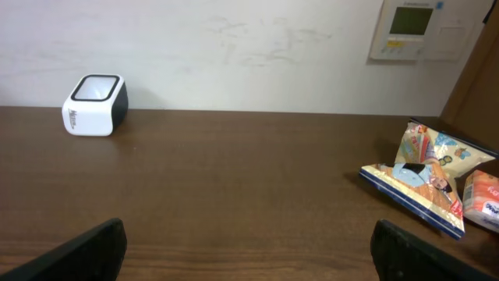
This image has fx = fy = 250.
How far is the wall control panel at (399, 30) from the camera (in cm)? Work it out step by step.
Actual span ≈ 13.7 cm
Opposite edges: (376, 30), (437, 30)
Span in pixels = 437 - 376 = 61 px
Distance from the camera = focal length × actual span / span in pixels = 250 × 13.7 / 61 = 56.1 cm
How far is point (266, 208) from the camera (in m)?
0.345
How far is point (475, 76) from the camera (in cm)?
58.2
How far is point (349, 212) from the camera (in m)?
0.345
